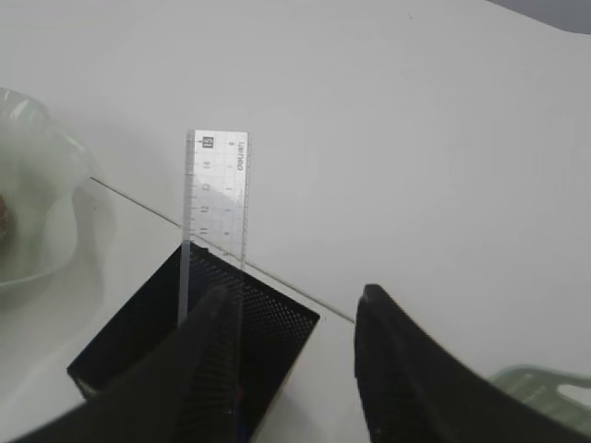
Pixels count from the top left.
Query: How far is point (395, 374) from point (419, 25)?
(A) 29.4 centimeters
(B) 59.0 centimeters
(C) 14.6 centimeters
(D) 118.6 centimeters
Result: B
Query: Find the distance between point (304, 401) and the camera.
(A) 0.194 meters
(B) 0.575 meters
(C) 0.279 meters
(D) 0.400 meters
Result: C
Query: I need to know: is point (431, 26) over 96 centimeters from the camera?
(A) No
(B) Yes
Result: A
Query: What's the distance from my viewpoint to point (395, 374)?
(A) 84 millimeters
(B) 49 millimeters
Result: A
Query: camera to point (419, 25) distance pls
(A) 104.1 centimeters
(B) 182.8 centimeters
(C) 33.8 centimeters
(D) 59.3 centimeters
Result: D
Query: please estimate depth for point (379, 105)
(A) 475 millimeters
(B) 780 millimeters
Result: A
